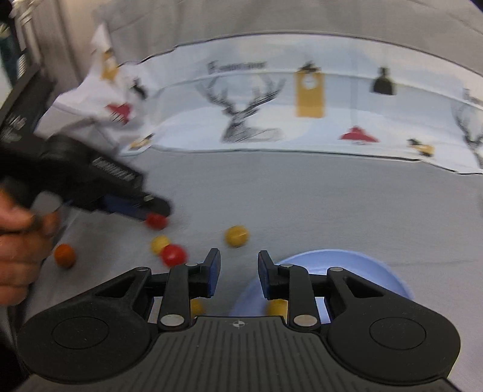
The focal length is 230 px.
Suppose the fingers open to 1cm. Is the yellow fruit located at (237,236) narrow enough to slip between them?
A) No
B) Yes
A
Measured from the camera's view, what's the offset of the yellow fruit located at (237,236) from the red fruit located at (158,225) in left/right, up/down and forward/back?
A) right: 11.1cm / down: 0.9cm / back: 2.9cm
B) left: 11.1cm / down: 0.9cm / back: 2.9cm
A
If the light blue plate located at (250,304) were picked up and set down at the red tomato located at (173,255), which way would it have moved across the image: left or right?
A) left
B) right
A
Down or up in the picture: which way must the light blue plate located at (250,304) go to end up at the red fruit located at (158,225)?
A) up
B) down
A
